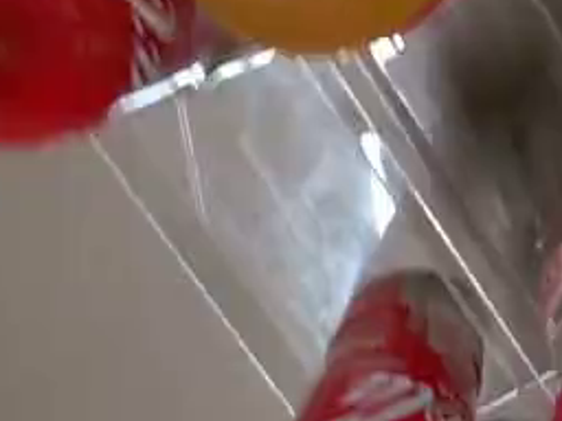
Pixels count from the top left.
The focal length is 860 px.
Depth estimate for pixel (x=75, y=154), please.

490 mm

Find the distance between pixel (x=84, y=408) and pixel (x=405, y=395).

352 mm

Range to pixel (x=405, y=395)?

220 mm

I'm wondering how far pixel (x=374, y=402) is from pixel (x=148, y=323).

307 mm

